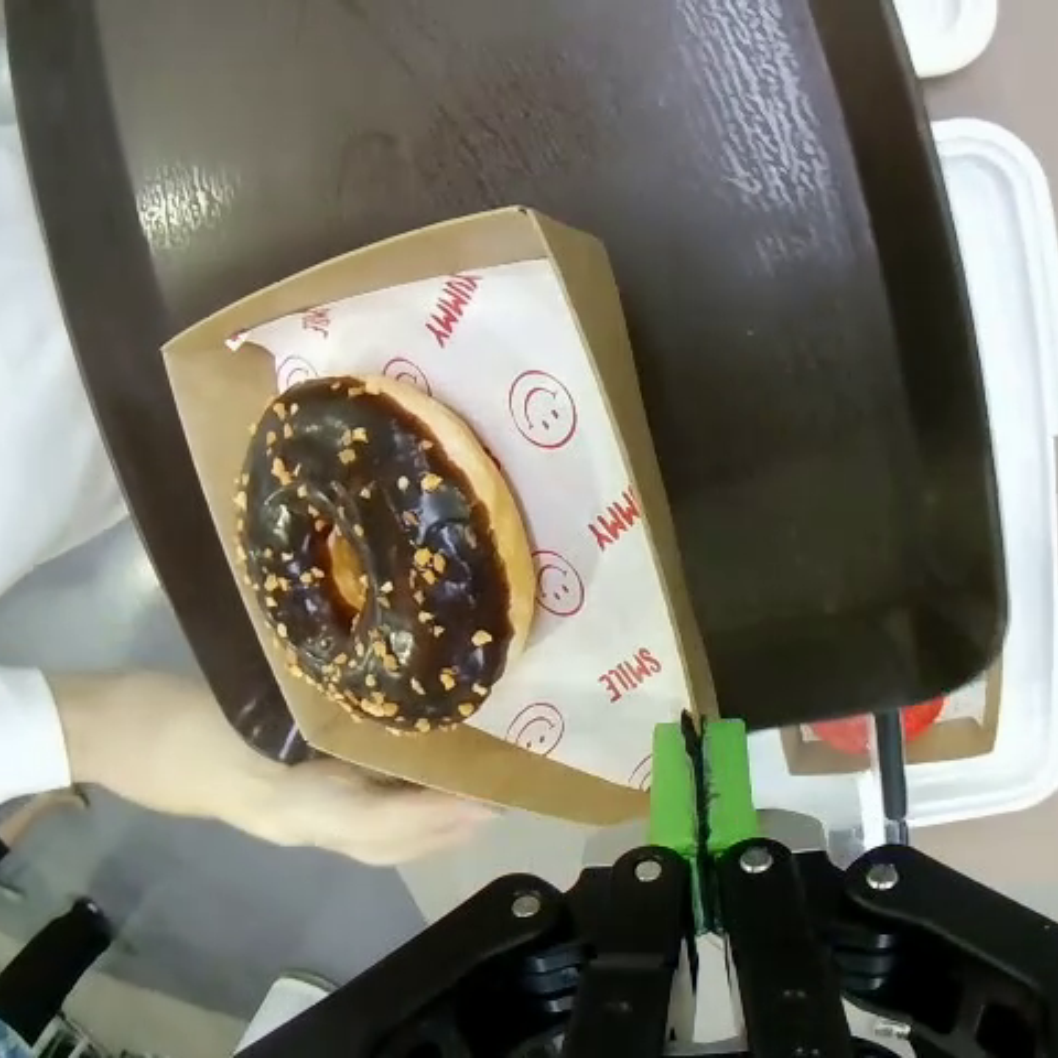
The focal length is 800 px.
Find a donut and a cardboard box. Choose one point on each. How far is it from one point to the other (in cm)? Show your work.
Donut: pixel (384, 545), depth ~ 16.0 cm
Cardboard box: pixel (223, 386), depth ~ 19.9 cm
Offset across the image ~ 7.5 cm
Depth offset = 19.9 - 16.0 = 3.9 cm
Total distance = sqrt(offset across the image**2 + depth offset**2) = sqrt(7.5**2 + 3.9**2) = 8.5 cm
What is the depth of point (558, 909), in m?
0.097
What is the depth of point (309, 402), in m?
0.159
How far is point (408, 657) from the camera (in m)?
0.169
